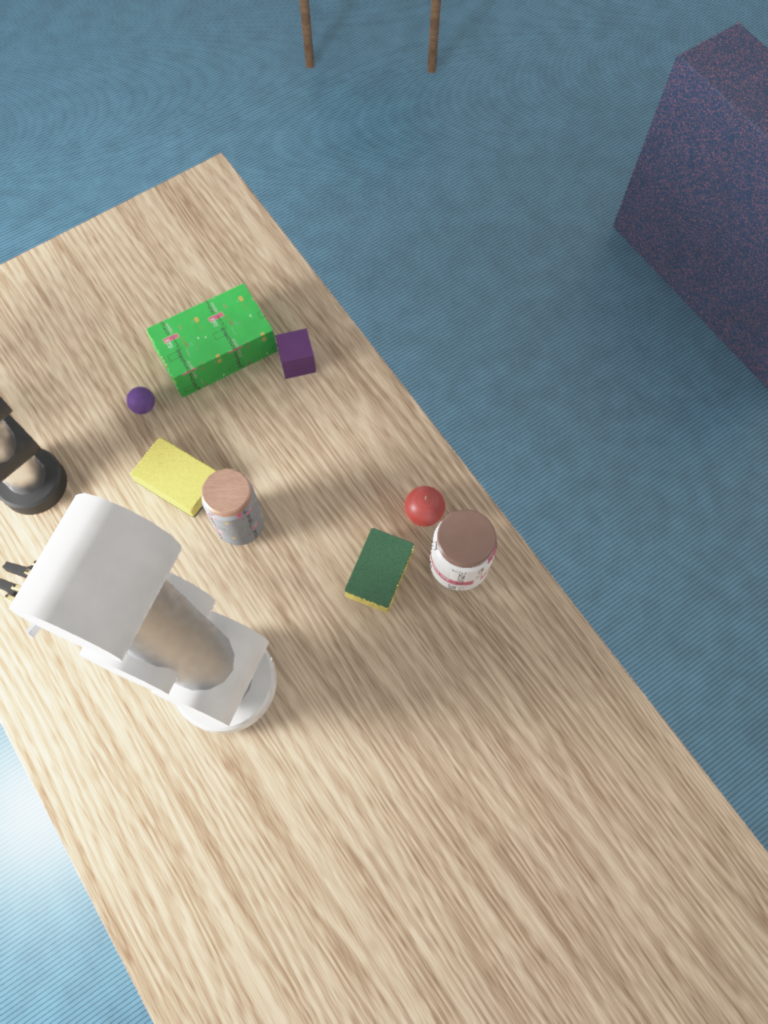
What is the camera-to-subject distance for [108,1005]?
174.2 cm

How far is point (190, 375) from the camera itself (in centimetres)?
130.1

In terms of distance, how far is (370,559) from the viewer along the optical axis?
1.212 m

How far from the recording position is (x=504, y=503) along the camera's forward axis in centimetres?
213.9

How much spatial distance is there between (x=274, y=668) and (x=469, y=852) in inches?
13.85

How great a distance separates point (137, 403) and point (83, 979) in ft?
4.081

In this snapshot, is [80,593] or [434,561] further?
[434,561]

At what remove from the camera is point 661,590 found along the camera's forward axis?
2059mm

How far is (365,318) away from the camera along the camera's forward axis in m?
2.334

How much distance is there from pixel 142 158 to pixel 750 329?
1788 mm

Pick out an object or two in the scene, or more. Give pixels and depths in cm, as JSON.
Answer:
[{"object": "sponge", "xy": [379, 570], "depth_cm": 120.6}, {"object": "ball", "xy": [140, 400], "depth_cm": 129.6}]

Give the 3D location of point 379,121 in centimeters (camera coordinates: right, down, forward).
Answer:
(-1.4, -118.3, 258.5)

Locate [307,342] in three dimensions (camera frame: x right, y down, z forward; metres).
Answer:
(-0.118, -0.262, 1.320)

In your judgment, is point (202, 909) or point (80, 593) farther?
point (202, 909)

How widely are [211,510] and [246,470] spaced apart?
17.2 cm

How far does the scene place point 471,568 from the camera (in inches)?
44.82

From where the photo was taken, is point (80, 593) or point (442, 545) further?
point (442, 545)

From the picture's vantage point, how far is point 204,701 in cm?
101.7
